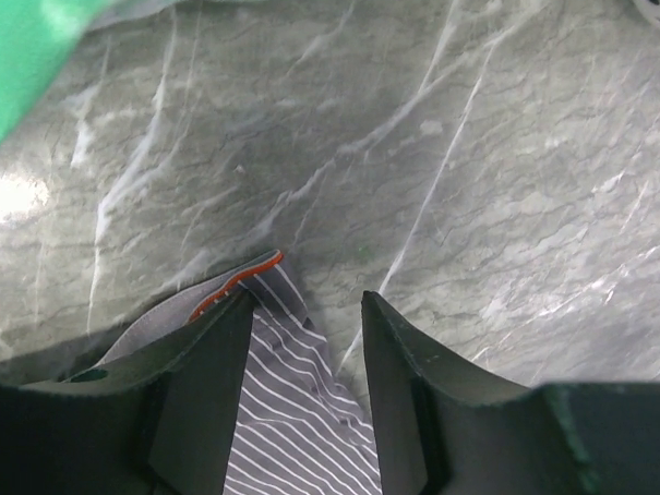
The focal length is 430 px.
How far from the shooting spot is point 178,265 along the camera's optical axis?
0.139m

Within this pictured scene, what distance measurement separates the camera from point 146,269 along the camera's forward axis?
5.35 inches

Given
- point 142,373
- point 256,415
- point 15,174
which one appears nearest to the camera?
point 142,373

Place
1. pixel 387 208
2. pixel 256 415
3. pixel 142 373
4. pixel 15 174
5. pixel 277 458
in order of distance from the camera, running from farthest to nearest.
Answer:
pixel 277 458 → pixel 256 415 → pixel 387 208 → pixel 15 174 → pixel 142 373

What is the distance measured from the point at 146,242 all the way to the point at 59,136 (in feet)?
0.124

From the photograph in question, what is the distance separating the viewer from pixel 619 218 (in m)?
0.211

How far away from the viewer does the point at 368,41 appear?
0.407 feet

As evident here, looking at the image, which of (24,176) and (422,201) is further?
(422,201)

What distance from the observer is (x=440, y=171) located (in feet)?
0.517

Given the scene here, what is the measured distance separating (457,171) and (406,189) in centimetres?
2.2

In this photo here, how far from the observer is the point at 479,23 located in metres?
0.133

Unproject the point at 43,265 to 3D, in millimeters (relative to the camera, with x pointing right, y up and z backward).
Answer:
(-85, -5, -123)

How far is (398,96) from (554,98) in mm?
66

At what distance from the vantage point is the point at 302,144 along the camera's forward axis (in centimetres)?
13.3

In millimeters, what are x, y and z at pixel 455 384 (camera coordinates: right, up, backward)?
(21, -22, -70)

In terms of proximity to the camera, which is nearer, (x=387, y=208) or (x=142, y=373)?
(x=142, y=373)

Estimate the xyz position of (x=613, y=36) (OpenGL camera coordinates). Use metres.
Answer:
(0.102, 0.076, -0.154)

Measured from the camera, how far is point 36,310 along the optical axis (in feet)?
0.425

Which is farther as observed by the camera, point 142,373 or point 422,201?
point 422,201

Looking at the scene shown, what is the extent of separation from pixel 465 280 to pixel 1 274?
0.565 ft

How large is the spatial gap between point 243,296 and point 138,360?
0.055 meters

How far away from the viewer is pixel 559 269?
0.707 feet
